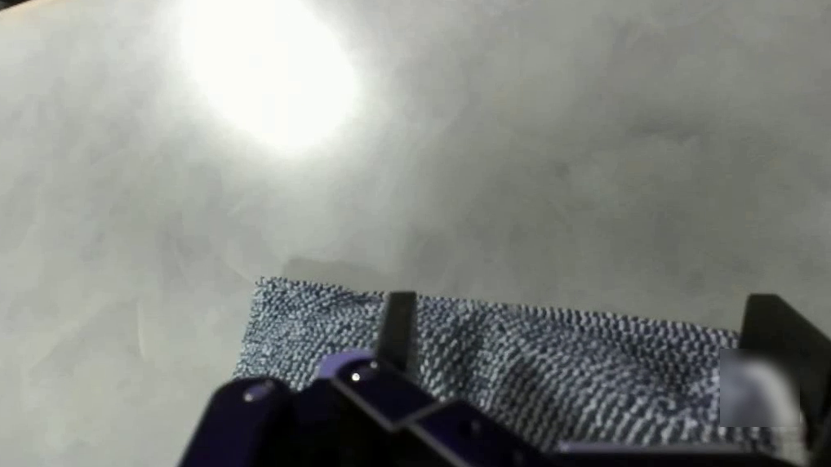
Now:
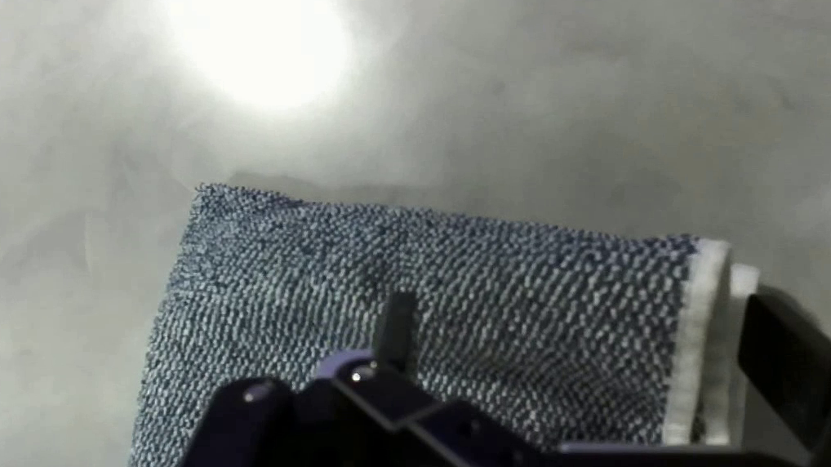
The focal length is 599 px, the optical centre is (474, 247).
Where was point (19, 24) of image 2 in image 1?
[67, 111]
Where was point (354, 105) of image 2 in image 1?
[411, 189]
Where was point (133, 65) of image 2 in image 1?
[182, 151]
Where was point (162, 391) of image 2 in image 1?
out of view
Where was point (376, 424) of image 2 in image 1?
on the gripper
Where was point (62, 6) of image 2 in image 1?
[109, 93]
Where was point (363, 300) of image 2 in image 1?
hidden
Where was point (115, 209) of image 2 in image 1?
[168, 297]
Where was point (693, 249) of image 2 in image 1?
hidden
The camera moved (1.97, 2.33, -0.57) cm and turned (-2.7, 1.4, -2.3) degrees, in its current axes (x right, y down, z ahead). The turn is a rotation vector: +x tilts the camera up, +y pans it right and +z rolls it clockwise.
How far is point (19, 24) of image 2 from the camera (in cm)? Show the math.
Match in image 1: (67, 111)
Lens distortion: small
With the camera's turn undone = (67, 111) rotated by (2.7, -1.4, 2.3) degrees = (46, 61)
Shift in y = 61 - 24 = 37 px
Pixels from centre = 61 - 247 = -186 px
Depth = (focal length * move down - pixels from centre * move ahead) / shift = (599 * 2.33 - (-186) * (-0.57)) / 37 = (1395.67 - 106.02) / 37 = 1289.65 / 37 = 34.9 cm
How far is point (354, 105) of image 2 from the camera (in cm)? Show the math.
Match in image 1: (411, 189)
Lens distortion: small
With the camera's turn undone = (411, 189) rotated by (2.7, -1.4, 2.3) degrees = (399, 157)
Shift in y = 157 - 105 = 52 px
Pixels from centre = 157 - 247 = -90 px
Depth = (focal length * move down - pixels from centre * move ahead) / shift = (599 * 2.33 - (-90) * (-0.57)) / 52 = (1395.67 - 51.3) / 52 = 1344.37 / 52 = 25.9 cm
